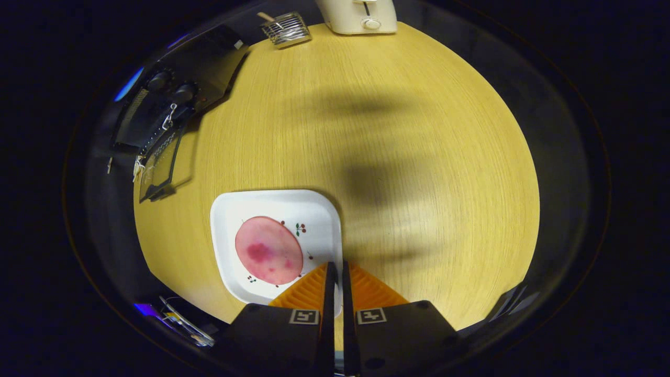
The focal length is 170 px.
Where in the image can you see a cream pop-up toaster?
[360, 15]

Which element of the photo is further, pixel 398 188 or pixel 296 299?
pixel 398 188

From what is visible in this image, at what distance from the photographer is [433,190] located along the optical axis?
0.142 meters

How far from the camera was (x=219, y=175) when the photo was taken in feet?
0.602

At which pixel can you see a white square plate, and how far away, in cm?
(314, 209), 15.5 cm

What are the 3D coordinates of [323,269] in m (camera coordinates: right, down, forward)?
(-0.014, 0.071, 0.130)

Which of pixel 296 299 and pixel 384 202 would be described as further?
pixel 384 202

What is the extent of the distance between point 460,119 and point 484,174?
0.230 feet

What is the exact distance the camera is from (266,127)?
0.559 feet

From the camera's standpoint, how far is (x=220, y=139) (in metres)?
0.185

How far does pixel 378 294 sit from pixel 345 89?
0.706ft

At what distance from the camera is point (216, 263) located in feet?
0.614

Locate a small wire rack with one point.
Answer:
(286, 29)

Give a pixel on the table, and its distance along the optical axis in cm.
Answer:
[419, 131], 14.1 cm

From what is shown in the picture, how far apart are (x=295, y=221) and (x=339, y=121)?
0.119 metres

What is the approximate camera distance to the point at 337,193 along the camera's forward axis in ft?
0.517

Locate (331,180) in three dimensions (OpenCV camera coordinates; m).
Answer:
(-0.008, -0.016, 0.158)

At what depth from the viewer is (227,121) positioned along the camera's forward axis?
0.183 meters

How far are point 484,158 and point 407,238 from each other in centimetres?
12.8

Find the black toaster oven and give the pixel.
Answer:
(172, 112)

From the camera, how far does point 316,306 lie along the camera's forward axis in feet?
0.253

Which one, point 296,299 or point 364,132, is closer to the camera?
point 296,299
